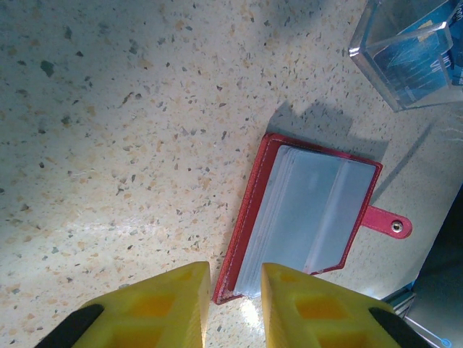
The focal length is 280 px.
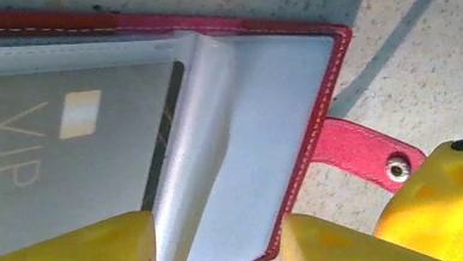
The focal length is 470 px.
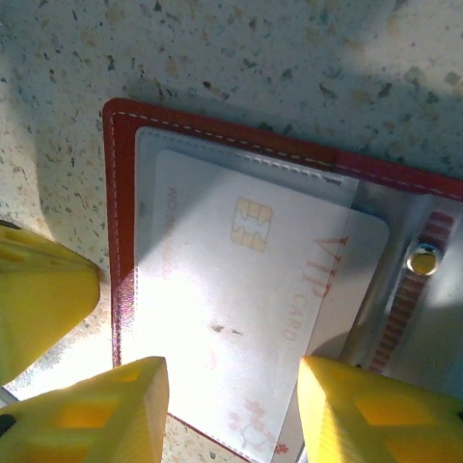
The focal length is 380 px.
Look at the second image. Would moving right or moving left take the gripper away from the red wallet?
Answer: Left
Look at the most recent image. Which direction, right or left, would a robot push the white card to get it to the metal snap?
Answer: Right
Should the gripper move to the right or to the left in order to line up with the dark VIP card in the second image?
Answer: Left
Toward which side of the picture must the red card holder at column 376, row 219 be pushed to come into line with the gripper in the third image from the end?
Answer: Left
